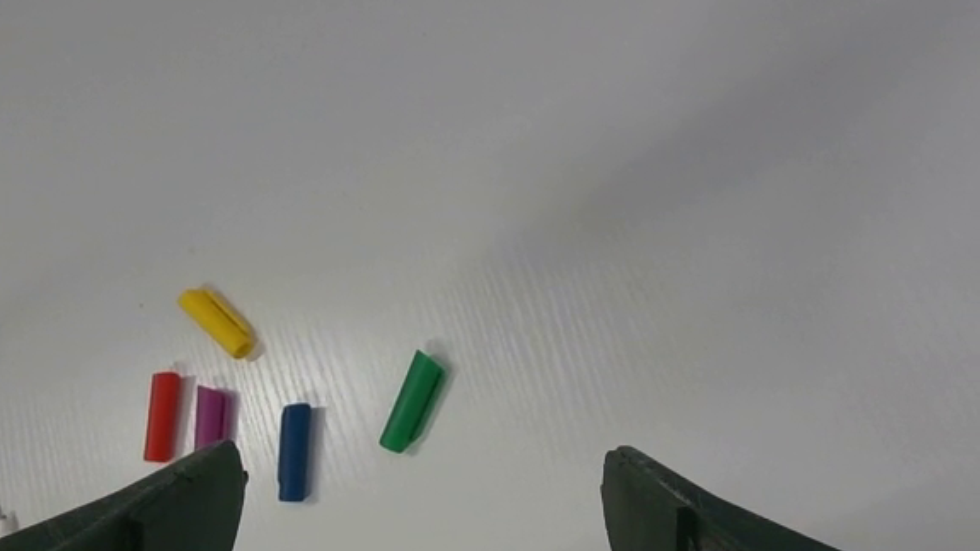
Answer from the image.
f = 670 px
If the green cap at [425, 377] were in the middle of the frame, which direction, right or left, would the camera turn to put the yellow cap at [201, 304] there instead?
left
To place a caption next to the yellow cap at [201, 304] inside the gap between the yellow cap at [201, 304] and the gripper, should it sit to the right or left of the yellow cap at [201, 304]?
right
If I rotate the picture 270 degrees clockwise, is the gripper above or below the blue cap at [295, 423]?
above
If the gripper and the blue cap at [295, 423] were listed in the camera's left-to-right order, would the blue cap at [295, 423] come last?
no
